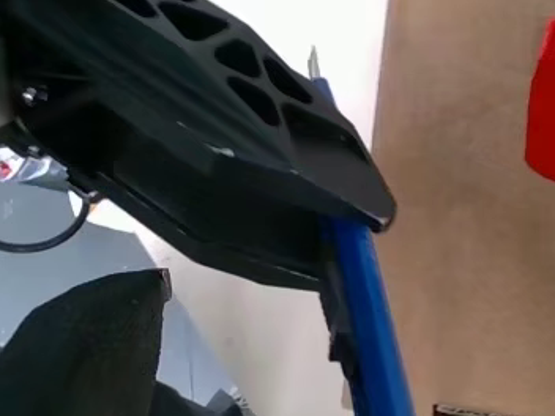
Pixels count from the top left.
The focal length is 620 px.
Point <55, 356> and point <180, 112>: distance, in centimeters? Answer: 4.2 cm.
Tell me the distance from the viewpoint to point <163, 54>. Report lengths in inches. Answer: 3.9 in.
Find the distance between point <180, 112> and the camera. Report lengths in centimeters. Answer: 9.7 cm.
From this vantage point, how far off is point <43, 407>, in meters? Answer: 0.063 m.
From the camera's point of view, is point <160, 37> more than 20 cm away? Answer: No.
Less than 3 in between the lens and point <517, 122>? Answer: No.
